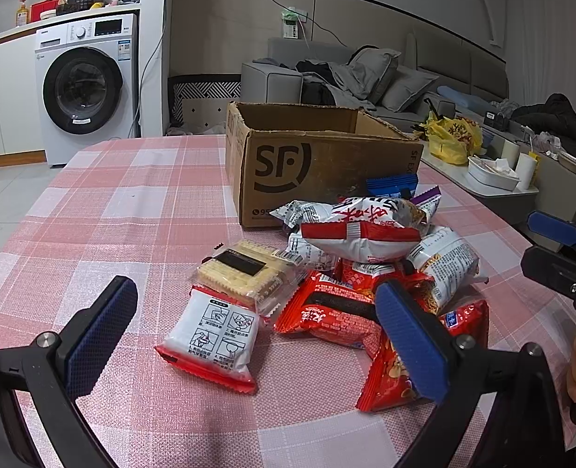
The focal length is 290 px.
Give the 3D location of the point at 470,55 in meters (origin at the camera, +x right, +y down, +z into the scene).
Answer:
(2.383, -2.081, 2.526)

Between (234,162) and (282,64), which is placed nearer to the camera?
(234,162)

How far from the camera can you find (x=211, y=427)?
16.1 cm

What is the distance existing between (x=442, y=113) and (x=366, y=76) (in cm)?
68.8

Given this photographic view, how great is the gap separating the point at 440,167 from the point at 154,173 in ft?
3.63

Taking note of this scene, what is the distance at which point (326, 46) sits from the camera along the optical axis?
7.157ft

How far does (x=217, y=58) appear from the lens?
2.13 meters

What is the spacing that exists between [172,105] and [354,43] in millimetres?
1843

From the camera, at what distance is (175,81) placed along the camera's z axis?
2.12 m

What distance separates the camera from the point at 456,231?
17.63 inches

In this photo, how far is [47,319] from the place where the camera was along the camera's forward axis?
190mm

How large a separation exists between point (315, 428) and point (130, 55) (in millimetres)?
2069

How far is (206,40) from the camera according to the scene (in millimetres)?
2006

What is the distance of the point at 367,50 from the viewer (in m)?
2.06

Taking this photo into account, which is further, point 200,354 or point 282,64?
point 282,64

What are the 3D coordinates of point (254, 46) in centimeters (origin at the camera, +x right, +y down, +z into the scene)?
(-26.8, -164.6, 214.2)

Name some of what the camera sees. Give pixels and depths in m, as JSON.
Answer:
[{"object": "open cardboard box", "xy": [311, 165], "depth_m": 0.320}, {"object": "sofa", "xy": [273, 84], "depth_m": 1.626}, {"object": "pink checked tablecloth", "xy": [115, 221], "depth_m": 0.338}, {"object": "washing machine", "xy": [87, 86], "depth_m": 1.437}, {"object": "cracker pack", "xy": [246, 272], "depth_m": 0.253}]

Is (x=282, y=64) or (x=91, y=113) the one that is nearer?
(x=91, y=113)
